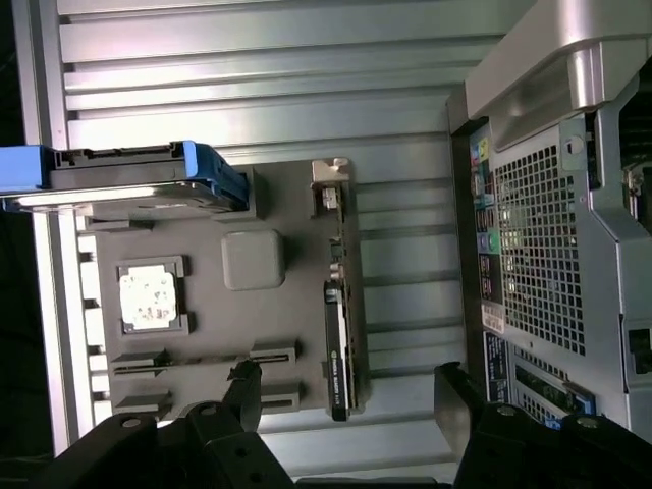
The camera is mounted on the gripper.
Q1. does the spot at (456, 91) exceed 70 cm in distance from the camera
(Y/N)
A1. N.

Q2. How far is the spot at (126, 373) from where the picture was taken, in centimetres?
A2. 30.7 cm.

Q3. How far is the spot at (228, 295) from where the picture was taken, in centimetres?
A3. 33.1 cm.

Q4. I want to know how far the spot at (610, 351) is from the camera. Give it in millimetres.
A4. 183 mm.

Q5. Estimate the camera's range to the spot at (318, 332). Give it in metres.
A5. 0.335 m.

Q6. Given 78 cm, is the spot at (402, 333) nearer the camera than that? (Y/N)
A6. Y.

